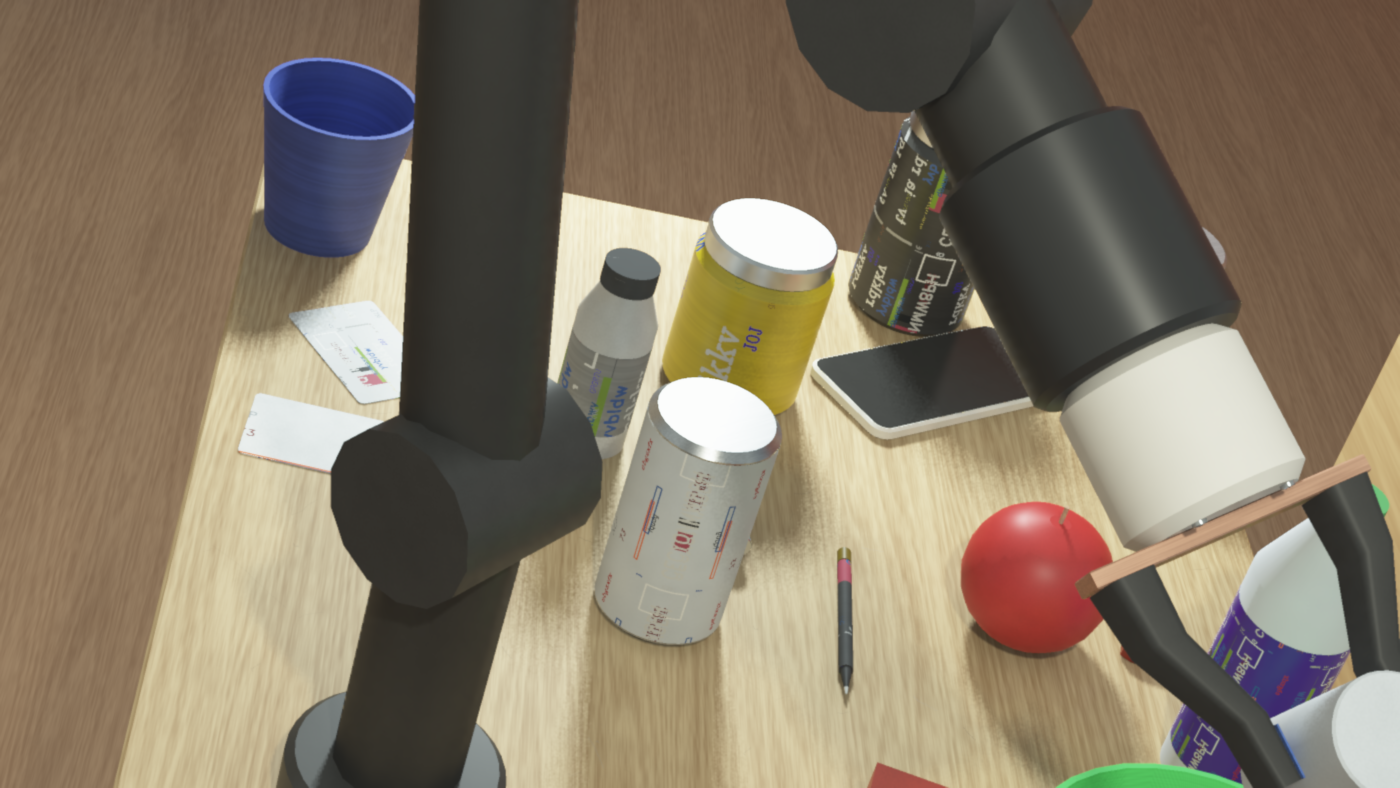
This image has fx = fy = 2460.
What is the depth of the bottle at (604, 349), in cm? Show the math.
Real size: about 4.3 cm
Edge pixels: (569, 339), (647, 361)
Size in the image = sqrt((647 - 569)^2 + (361 - 339)^2) = 81 px
Depth = focal length * real size / size in the image = 2460 * 4.3 / 81 = 130.6 cm
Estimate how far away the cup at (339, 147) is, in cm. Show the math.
Real size: about 11.5 cm
Edge pixels: (339, 60), (339, 256)
Size in the image = 256 - 60 = 196 px
Depth = focal length * real size / size in the image = 2460 * 11.5 / 196 = 144.3 cm
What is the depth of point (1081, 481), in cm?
142.9
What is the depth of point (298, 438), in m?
1.273
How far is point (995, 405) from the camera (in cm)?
145.7
